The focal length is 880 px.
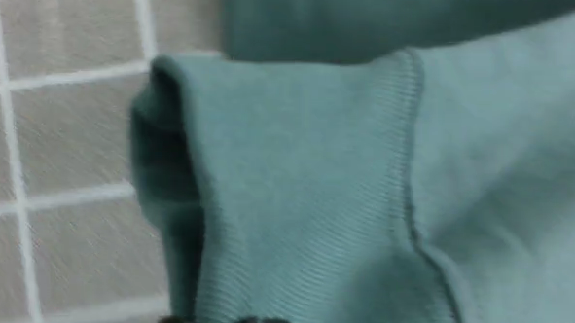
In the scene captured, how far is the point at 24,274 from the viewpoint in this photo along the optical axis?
0.265 m

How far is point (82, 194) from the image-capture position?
26.8cm

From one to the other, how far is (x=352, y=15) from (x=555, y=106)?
0.219 feet

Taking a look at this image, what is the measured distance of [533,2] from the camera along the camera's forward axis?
0.942 feet

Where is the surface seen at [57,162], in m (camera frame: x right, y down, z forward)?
(-0.071, 0.000, 0.268)

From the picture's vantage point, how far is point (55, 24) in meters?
0.271

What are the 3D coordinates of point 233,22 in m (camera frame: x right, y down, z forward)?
(-0.017, -0.043, 0.274)

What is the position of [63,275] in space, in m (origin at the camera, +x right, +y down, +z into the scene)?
(-0.069, 0.035, 0.266)

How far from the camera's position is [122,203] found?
270 millimetres

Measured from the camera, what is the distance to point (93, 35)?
27.2 centimetres

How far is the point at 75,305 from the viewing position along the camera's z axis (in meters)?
0.266

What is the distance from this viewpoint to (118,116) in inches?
10.68

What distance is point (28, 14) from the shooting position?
0.270m
